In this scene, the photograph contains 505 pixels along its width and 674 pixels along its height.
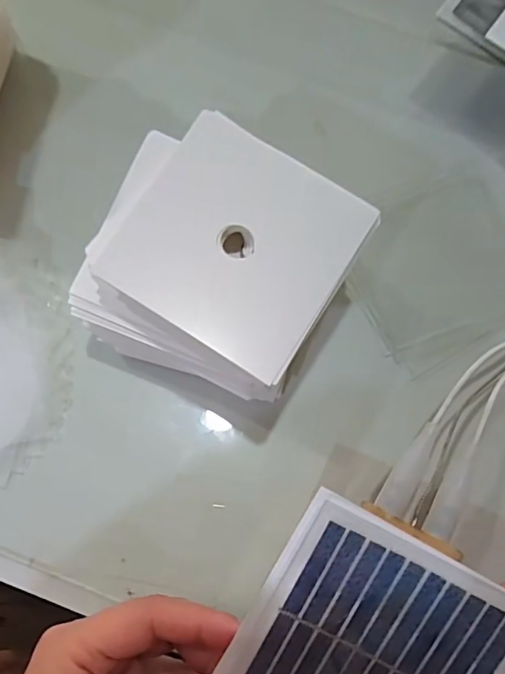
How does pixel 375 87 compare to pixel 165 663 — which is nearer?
pixel 165 663

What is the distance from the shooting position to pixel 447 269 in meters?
0.33

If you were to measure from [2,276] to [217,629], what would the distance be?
0.737ft

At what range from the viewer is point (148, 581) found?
262 mm

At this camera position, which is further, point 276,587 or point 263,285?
point 263,285

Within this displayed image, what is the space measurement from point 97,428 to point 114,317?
6.7cm

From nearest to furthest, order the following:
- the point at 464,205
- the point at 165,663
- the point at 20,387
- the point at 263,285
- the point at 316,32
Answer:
1. the point at 165,663
2. the point at 263,285
3. the point at 20,387
4. the point at 464,205
5. the point at 316,32

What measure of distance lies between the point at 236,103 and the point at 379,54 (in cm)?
9.5

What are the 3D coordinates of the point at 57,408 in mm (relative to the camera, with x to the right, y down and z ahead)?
(-110, 42, 289)

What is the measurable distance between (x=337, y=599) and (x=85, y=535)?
15.5 centimetres

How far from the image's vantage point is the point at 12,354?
289 millimetres

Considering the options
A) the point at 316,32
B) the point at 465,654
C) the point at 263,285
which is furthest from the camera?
the point at 316,32

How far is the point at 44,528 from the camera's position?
268 millimetres

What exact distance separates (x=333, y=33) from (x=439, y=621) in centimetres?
36.0

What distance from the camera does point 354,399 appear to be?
0.31 meters

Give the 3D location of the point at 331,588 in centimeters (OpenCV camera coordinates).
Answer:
(2.9, 9.2, 17.7)

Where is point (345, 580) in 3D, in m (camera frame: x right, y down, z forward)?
(0.034, 0.089, 0.178)

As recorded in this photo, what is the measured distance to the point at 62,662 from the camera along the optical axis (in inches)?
6.76

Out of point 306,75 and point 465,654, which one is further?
point 306,75

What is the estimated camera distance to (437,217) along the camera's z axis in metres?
0.35

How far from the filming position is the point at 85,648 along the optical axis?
17.5 centimetres

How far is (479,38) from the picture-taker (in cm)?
33.1

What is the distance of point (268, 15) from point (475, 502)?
331 millimetres
